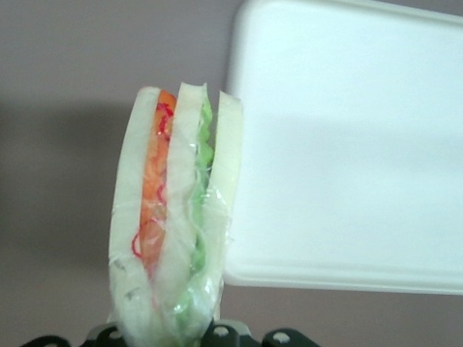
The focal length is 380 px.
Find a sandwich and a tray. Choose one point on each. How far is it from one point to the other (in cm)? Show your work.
Sandwich: at (172, 228), depth ~ 12.5 cm
Tray: at (375, 141), depth ~ 35.4 cm
Offset across the image ~ 16.5 cm
Depth offset = 35.4 - 12.5 = 22.9 cm
Total distance = sqrt(offset across the image**2 + depth offset**2) = sqrt(16.5**2 + 22.9**2) = 28.2 cm
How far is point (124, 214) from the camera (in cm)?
12.8
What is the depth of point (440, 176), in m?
0.371
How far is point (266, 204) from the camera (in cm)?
35.1
